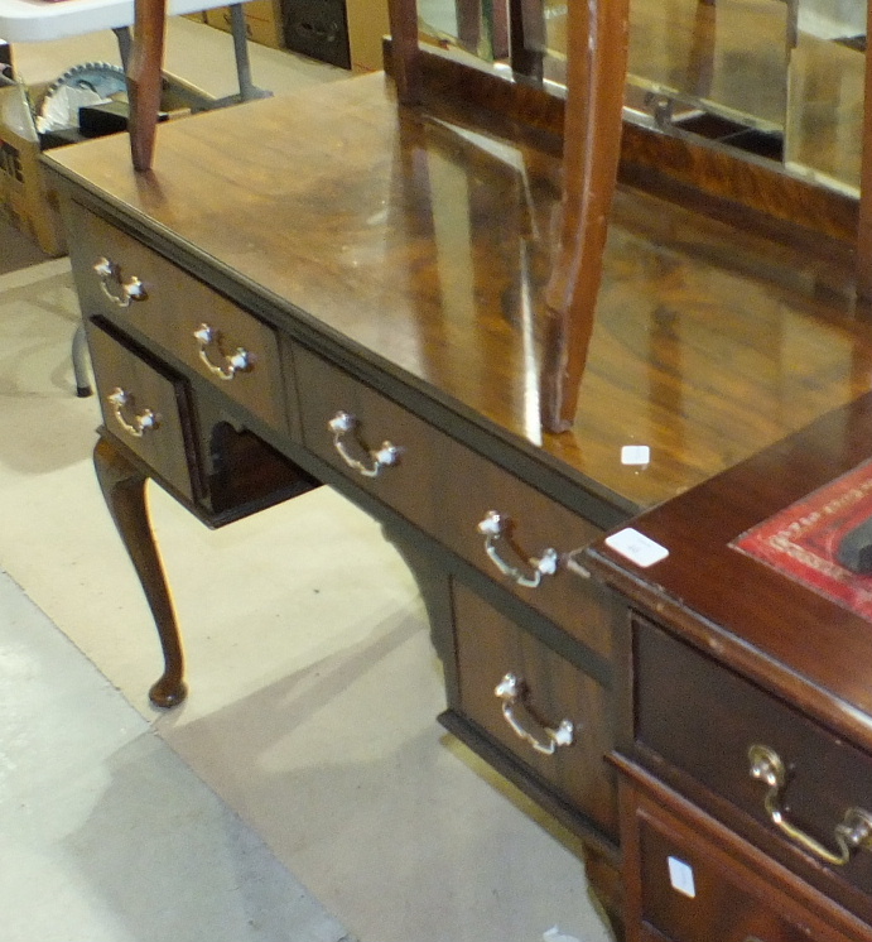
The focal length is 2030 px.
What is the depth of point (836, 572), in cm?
147.0
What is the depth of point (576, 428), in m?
1.70
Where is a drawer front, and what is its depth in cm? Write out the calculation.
Pixel: (535, 707)
Opposite edges: (454, 586), (616, 834)
Span in pixels = √((616 − 454)² + (834 − 586)²) = 296 px
Physical span ≈ 27.1 cm
Depth = focal length × physical span ÷ span in pixels = 2030 × 27.1 ÷ 296 = 185.9 cm
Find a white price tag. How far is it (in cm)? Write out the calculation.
Pixel: (636, 547)
Opposite edges: (606, 537), (665, 557)
Span in pixels = √((665 − 606)² + (557 − 537)²) = 62 px
Physical span ≈ 4.6 cm
Depth = focal length × physical span ÷ span in pixels = 2030 × 4.6 ÷ 62 = 150.6 cm
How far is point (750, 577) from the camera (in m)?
1.47
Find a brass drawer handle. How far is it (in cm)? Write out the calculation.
Pixel: (509, 702)
Opposite edges: (497, 685), (558, 746)
Span in pixels = √((558 − 497)² + (746 − 685)²) = 86 px
Physical span ≈ 7.9 cm
Depth = focal length × physical span ÷ span in pixels = 2030 × 7.9 ÷ 86 = 186.5 cm
